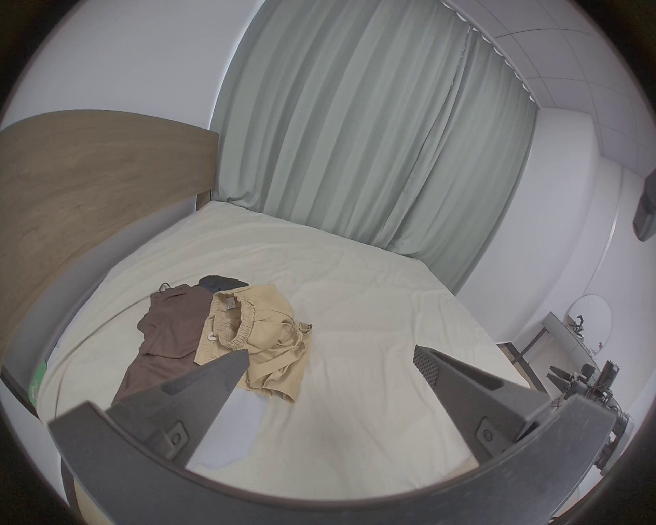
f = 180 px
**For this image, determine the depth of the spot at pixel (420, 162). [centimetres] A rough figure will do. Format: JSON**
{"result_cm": 116}

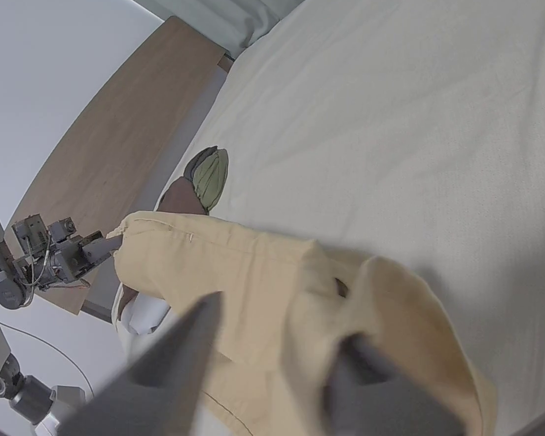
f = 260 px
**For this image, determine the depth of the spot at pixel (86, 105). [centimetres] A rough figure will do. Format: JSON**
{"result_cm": 90}

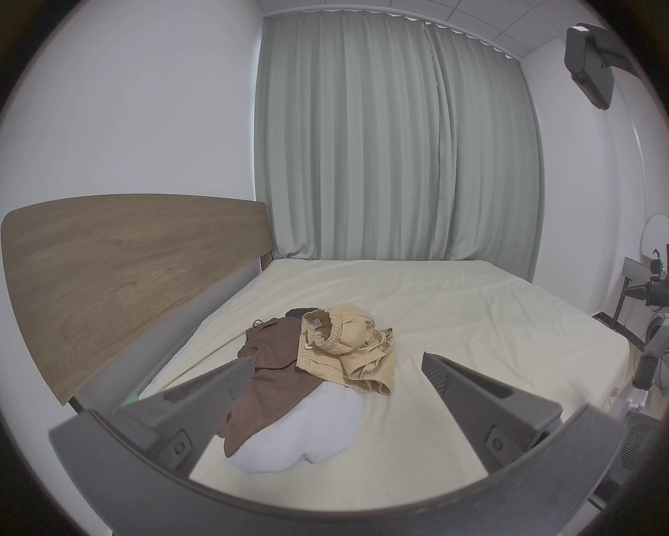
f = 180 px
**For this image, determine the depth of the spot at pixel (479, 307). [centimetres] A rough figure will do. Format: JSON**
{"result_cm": 66}

